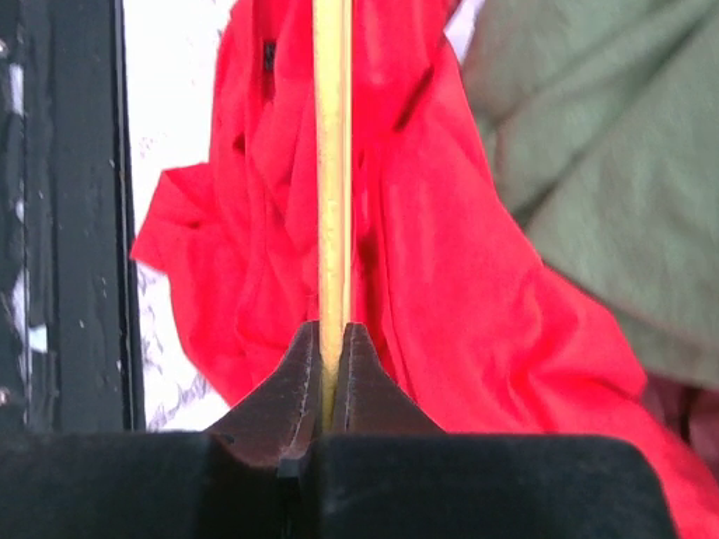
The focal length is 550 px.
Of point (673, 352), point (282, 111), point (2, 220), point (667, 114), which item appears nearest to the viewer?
point (667, 114)

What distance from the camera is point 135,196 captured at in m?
0.374

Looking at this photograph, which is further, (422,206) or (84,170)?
(84,170)

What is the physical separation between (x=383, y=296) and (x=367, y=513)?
0.785ft

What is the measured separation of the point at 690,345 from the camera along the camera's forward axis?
235mm

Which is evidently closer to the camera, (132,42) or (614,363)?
(614,363)

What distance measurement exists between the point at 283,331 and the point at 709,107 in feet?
0.819

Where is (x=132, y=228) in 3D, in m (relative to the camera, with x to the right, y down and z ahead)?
(-0.154, -0.028, 0.372)

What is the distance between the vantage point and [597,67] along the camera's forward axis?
0.234 m

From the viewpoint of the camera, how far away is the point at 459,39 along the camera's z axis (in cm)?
39.7

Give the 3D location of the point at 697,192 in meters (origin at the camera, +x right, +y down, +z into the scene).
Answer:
(0.136, -0.031, 0.220)

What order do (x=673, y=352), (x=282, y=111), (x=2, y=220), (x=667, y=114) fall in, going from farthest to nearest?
(x=2, y=220) > (x=282, y=111) > (x=673, y=352) > (x=667, y=114)

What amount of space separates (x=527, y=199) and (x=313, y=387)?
21.2cm

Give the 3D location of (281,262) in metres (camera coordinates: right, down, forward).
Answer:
(-0.047, -0.004, 0.333)

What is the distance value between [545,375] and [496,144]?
11.7cm

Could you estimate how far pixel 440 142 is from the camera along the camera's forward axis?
0.889ft

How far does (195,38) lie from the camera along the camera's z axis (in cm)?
38.9

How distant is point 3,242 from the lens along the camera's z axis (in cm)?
36.4

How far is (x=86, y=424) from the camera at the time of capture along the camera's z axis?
35.4 centimetres

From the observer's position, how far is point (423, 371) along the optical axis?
9.86 inches

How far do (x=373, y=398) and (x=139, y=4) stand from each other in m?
0.399

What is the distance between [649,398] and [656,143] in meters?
0.147

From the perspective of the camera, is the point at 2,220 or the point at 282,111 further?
the point at 2,220
